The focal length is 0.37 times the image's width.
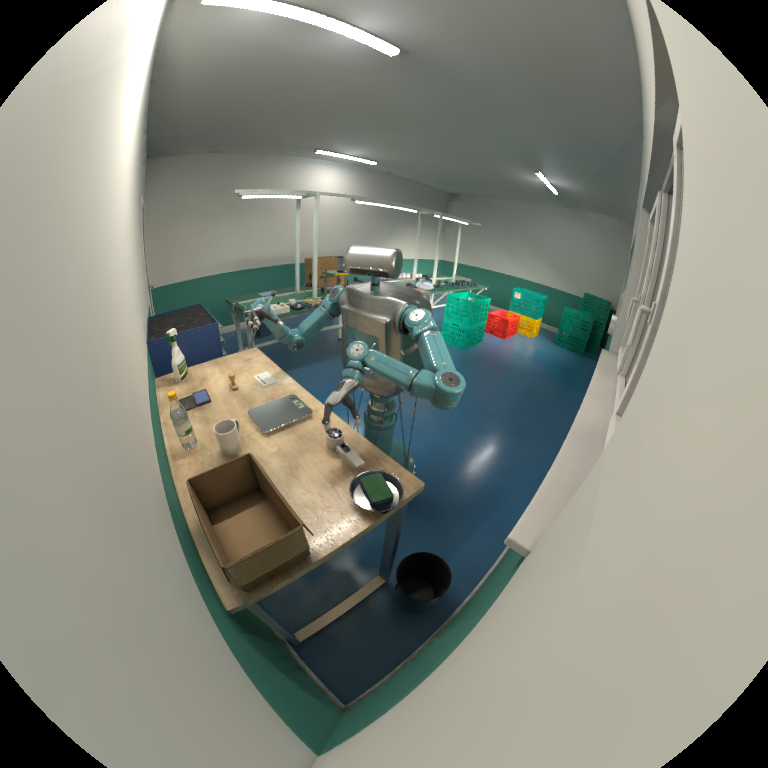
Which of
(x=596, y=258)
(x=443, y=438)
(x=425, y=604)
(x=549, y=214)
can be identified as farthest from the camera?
(x=549, y=214)

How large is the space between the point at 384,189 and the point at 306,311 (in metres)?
4.016

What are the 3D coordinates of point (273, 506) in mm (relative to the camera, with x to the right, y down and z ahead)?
(-301, 334, 688)

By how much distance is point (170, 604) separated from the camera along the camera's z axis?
0.199 m

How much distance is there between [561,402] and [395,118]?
359.8 centimetres

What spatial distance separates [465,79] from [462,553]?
3.106 meters

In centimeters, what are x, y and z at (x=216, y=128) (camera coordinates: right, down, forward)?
(-179.0, -273.0, 178.3)

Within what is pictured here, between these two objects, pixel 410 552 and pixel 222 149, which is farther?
pixel 222 149

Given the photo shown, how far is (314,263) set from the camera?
2.693 meters

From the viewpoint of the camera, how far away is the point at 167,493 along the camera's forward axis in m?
0.535

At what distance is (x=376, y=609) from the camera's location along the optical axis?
41.80 inches

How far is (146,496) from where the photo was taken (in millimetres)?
349

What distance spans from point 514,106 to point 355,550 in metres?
3.356

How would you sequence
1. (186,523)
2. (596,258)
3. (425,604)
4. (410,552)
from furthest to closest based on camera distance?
(596,258)
(410,552)
(425,604)
(186,523)

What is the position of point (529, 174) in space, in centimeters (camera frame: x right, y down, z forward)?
(218.4, -314.4, 307.6)

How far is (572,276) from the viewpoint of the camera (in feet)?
15.558

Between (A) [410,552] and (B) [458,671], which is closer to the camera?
(B) [458,671]

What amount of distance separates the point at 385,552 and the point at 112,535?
1.078 metres

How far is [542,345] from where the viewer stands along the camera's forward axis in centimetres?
452.8

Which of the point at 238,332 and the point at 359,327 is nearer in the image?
the point at 359,327

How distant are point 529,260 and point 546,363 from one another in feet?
9.669

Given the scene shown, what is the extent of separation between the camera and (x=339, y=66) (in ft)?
3.478

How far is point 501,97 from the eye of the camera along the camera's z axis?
125.5 cm
